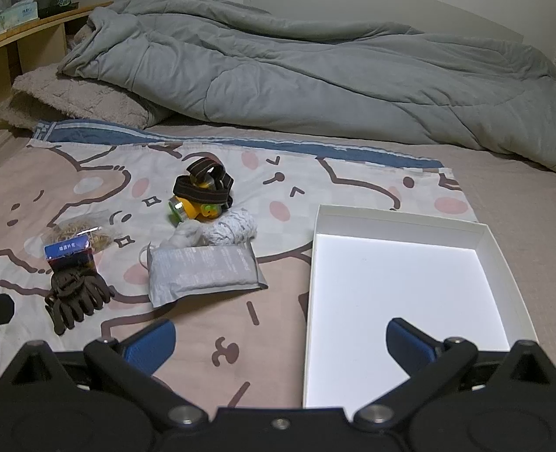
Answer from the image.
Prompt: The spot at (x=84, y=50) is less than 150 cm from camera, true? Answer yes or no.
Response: yes

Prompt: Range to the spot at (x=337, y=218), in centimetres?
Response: 45.9 cm or so.

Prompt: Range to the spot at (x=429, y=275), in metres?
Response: I'd say 0.417 m.

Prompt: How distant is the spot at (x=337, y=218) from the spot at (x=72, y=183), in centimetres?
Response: I'd say 49.7 cm.

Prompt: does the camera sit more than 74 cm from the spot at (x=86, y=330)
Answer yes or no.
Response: no

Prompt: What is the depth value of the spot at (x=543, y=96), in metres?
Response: The spot at (x=543, y=96) sits about 0.746 m away.

